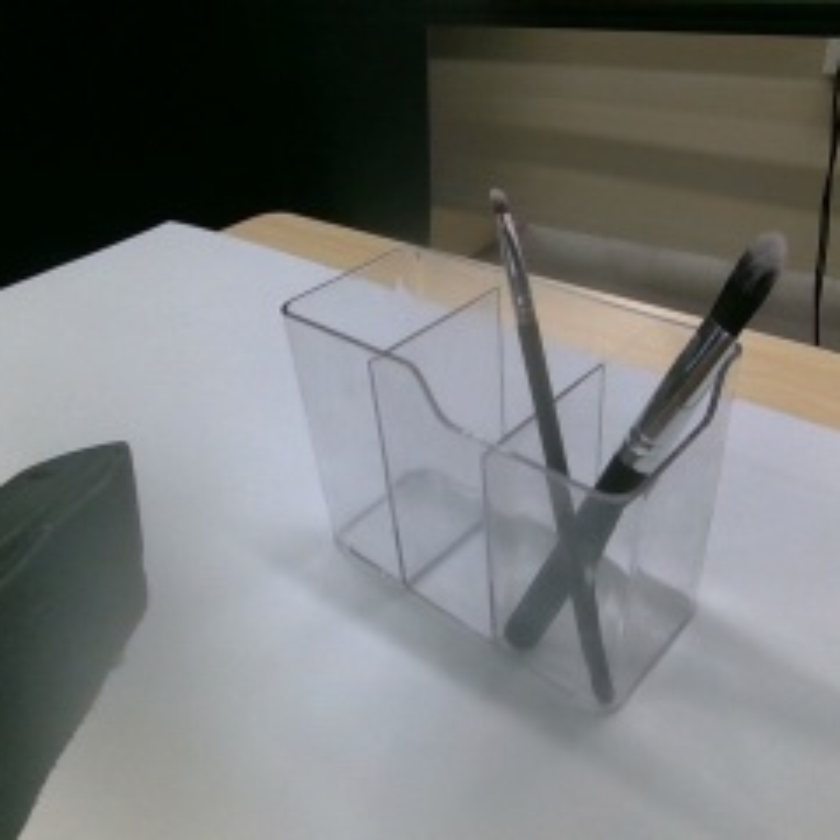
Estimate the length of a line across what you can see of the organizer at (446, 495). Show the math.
True span ≈ 12.9 cm
Edges: (311, 421), (705, 532)
Span in the image = √((705 - 311)² + (532 - 421)²) = 409 px
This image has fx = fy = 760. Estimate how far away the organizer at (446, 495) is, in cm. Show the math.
Depth = focal length × true span / span in the image = 760 × 12.9 / 409 = 24.0 cm
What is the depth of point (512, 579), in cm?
21.9
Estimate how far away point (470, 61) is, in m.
1.570
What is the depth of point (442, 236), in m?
1.987
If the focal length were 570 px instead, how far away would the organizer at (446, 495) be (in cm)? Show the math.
Depth = focal length × true span / span in the image = 570 × 12.9 / 409 = 18.0 cm
